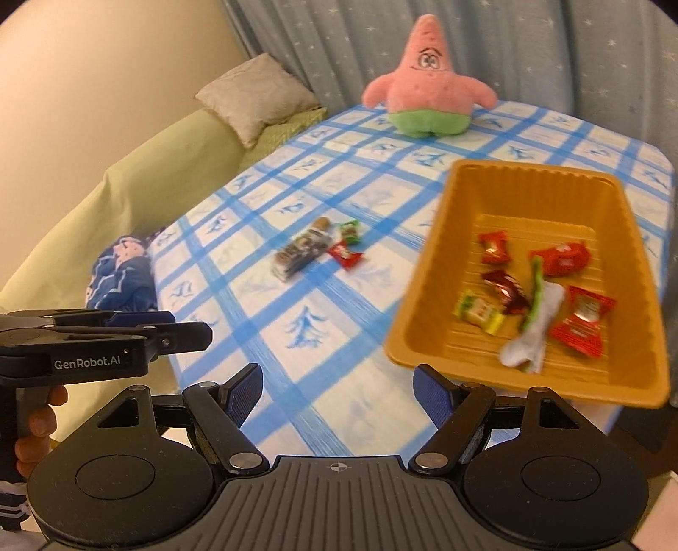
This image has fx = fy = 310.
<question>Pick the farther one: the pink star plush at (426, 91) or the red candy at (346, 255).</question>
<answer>pink star plush</answer>
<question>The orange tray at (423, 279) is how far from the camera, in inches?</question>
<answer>9.8</answer>
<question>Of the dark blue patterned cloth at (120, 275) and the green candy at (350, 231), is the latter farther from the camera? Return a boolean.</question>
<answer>false</answer>
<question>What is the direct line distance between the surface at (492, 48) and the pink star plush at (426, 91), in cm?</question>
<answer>44.1</answer>
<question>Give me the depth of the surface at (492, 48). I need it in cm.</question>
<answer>59.3</answer>
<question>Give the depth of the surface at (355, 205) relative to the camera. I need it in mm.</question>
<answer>468</answer>
